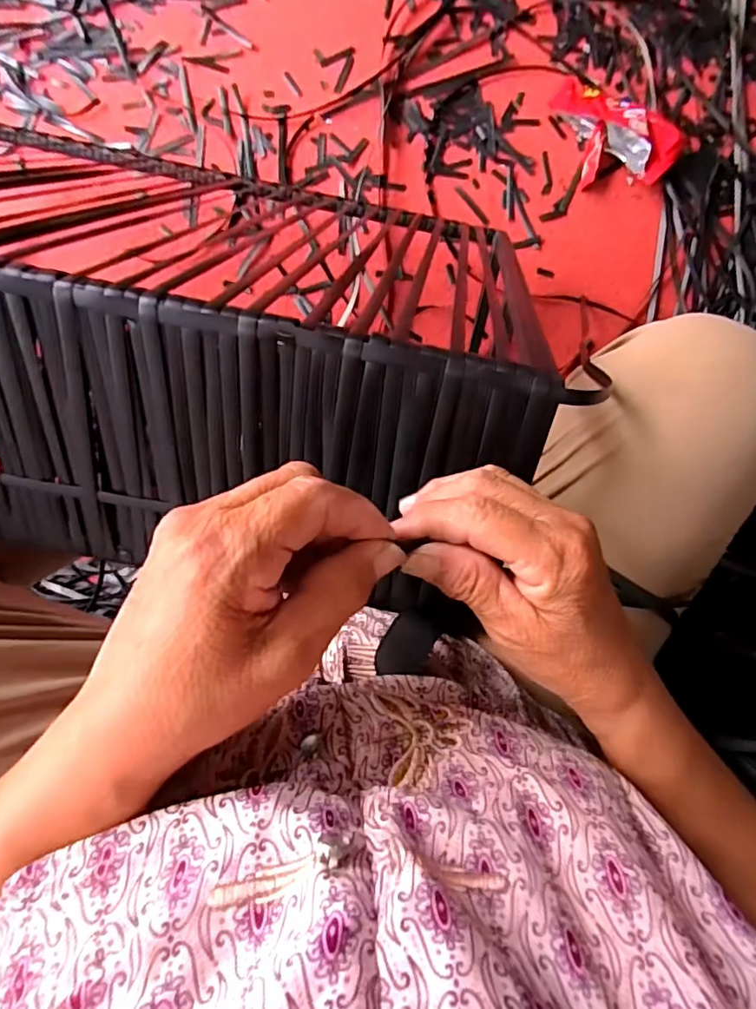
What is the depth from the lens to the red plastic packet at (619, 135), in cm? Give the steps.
Edge pixels: (552, 103), (687, 147)
Actual span parallel to the image plane ≈ 19.7 cm
Span in pixels = √((687 − 552)² + (147 − 103)²) = 142 px
Focal length ≈ 560 px
Distance = focal length × actual span ÷ span in pixels = 560 × 19.7 ÷ 142 = 77.7 cm
